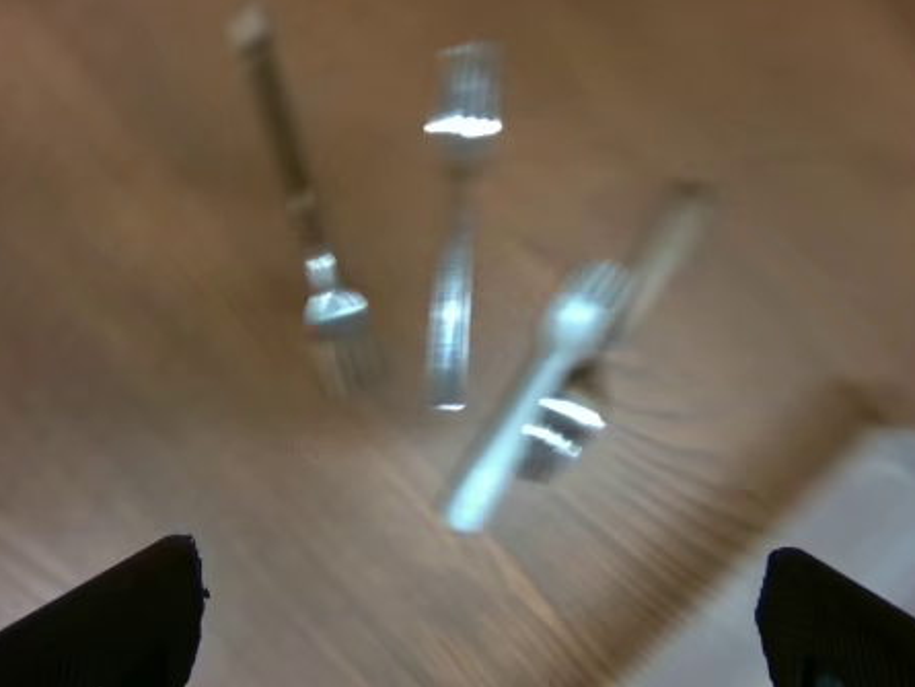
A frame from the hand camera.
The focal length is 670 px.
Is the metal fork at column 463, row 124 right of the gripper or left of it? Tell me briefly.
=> Easy: left.
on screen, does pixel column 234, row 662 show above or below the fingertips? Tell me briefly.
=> In the picture, pixel column 234, row 662 is below the fingertips.
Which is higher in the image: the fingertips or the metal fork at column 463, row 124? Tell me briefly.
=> In the image, the metal fork at column 463, row 124 appears higher than the fingertips.
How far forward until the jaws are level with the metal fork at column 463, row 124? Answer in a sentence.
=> It's 293 mm.
